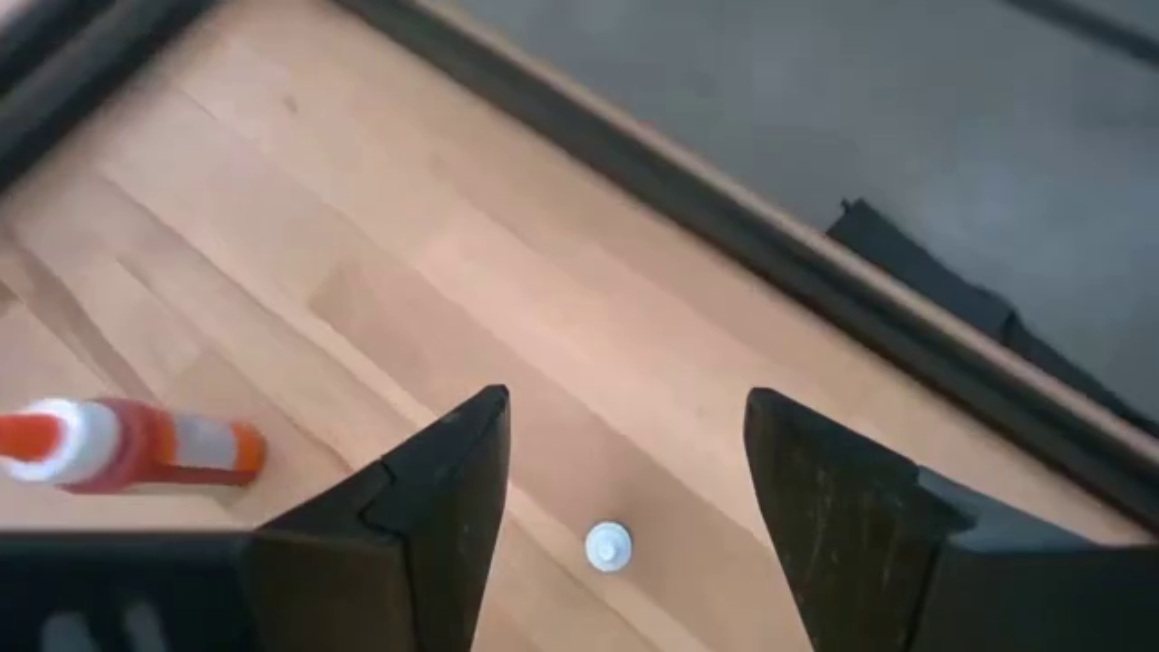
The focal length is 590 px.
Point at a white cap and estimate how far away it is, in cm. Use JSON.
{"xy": [609, 540], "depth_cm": 24.3}
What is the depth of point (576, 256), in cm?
28.4
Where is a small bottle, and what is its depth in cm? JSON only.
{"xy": [95, 446], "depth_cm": 19.4}
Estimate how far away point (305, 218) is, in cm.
30.7
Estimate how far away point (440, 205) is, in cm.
30.0
